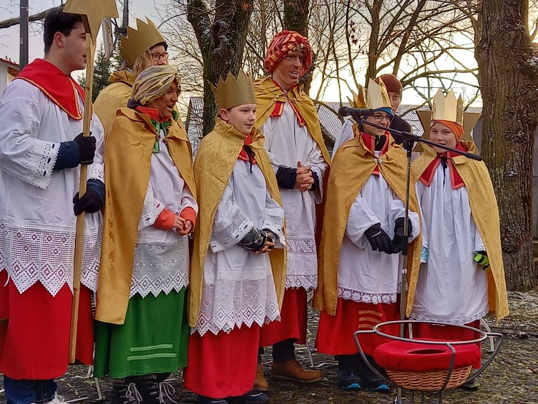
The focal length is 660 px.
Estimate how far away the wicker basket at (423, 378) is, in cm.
307.4
